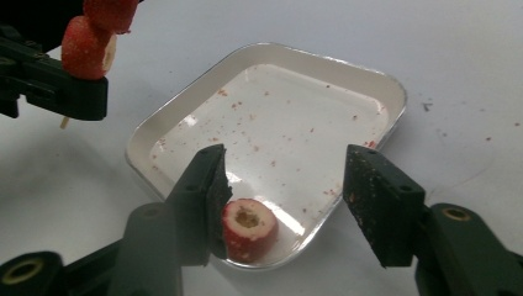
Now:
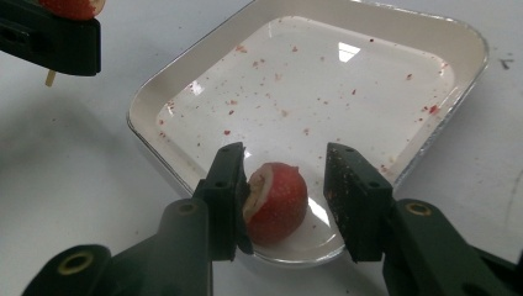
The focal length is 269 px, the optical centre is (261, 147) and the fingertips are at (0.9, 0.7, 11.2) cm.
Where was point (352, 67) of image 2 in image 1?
[311, 109]
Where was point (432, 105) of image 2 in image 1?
[370, 140]
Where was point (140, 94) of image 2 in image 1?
[136, 132]
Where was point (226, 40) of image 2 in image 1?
[210, 84]
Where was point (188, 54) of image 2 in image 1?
[178, 97]
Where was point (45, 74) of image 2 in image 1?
[60, 120]
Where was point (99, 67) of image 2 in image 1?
[105, 112]
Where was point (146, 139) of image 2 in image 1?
[141, 172]
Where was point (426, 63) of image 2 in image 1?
[368, 106]
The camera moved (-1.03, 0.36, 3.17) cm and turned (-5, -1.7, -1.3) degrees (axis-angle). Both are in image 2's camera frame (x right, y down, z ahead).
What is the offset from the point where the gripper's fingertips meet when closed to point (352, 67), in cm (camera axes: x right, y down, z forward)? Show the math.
Same point in image 1: (311, 109)
Lens distortion: small
With the camera's turn undone = (311, 109) rotated by (5, 1.7, 1.3) degrees = (321, 86)
Disparity in x = 321 - 352 = -31 px
Pixels from centre = 321 - 261 = 60 px
Depth = (focal length · move right - pixels from centre · move ahead) / disparity = (269 · (-1.03) - 60 · 3.17) / (-31) = (-277.07 - 190.2) / (-31) = -467.27 / (-31) = 15.1 cm
Right of the camera = (x - centre x) · depth / focal length = (352 - 261) · 15.1 / 269 = 5.1 cm
Down from the camera = (y - centre y) · depth / focal length = (67 - 147) · 15.1 / 269 = -4.5 cm
Offset = (right, down, depth) - fingertips = (5.1, -4.5, 15.1) - (0.9, 0.7, 11.2) = (4.2, -5.2, 3.9) cm
Would closing now pinch that exact spot? no
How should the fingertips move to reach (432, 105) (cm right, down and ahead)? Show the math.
Same point in image 1: (370, 140)
Lens distortion: small
With the camera's turn undone = (370, 140) rotated by (5, 1.7, 1.3) degrees = (380, 119)
Disparity in x = 380 - 432 = -52 px
Pixels from centre = 380 - 261 = 119 px
Depth = (focal length · move right - pixels from centre · move ahead) / disparity = (269 · (-1.03) - 119 · 3.17) / (-52) = (-277.07 - 377.23) / (-52) = -654.3 / (-52) = 12.6 cm
Right of the camera = (x - centre x) · depth / focal length = (432 - 261) · 12.6 / 269 = 8.0 cm
Down from the camera = (y - centre y) · depth / focal length = (105 - 147) · 12.6 / 269 = -2.0 cm
Offset = (right, down, depth) - fingertips = (8.0, -2.0, 12.6) - (0.9, 0.7, 11.2) = (7.1, -2.7, 1.4) cm
Would closing now pinch that exact spot? no
